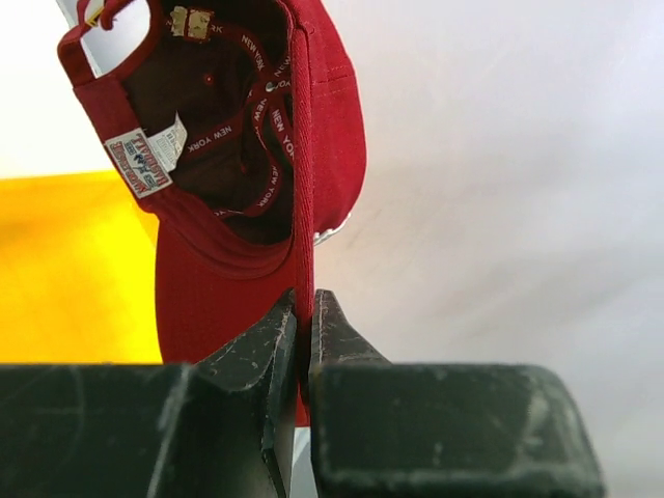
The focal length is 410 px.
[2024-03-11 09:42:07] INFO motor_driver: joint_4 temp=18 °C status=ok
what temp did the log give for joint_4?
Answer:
18 °C
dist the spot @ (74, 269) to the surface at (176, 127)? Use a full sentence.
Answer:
A straight line from the spot @ (74, 269) to the surface at (176, 127) would be 253 millimeters long.
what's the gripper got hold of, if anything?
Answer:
a red cap
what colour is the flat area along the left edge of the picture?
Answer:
it's a bright yellow-orange.
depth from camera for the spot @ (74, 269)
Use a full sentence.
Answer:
The spot @ (74, 269) lies at roughly 383 millimeters from the camera.
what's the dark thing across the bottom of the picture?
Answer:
the gripper's fingers
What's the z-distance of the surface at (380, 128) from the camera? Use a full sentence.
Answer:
The camera sees the surface at (380, 128) at a depth of 447 millimeters.
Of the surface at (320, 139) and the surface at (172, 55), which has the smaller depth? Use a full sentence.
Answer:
Of the surface at (320, 139) and the surface at (172, 55), the lower depth value goes to the surface at (320, 139).
